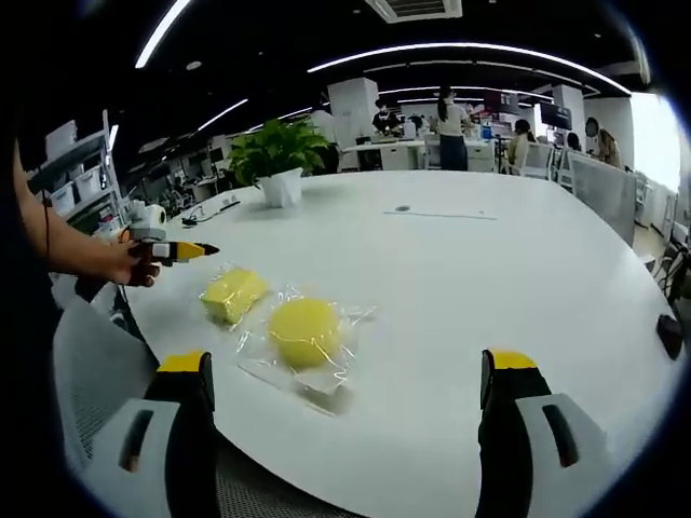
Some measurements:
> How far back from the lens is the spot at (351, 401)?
~18.2 cm
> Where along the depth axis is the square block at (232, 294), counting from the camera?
~29.6 cm
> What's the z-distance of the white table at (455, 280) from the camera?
~30.8 cm
